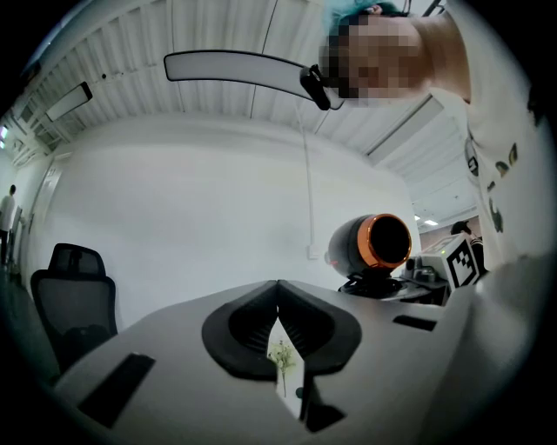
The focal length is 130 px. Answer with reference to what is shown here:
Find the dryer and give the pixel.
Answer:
[373, 243]

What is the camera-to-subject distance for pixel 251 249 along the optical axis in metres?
0.73

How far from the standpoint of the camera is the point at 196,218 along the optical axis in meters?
0.69

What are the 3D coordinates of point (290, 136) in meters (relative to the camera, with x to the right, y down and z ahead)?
(0.107, -0.771, 1.061)

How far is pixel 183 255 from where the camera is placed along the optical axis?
24.47 inches

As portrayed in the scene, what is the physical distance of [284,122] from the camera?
108.9cm

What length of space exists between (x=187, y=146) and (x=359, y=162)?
1.65 m

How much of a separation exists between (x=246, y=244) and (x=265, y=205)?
0.27 metres

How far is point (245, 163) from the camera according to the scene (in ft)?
2.84

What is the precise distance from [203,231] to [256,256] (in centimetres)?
33.6

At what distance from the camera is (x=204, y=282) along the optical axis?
24.27 inches

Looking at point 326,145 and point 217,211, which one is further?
point 326,145

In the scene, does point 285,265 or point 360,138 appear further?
point 360,138

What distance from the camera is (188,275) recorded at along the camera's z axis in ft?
1.98

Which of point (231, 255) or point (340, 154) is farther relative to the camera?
point (340, 154)

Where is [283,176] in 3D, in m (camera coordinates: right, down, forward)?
(0.035, -0.320, 0.915)

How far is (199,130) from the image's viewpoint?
2.795ft

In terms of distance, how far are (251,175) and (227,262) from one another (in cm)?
57.5
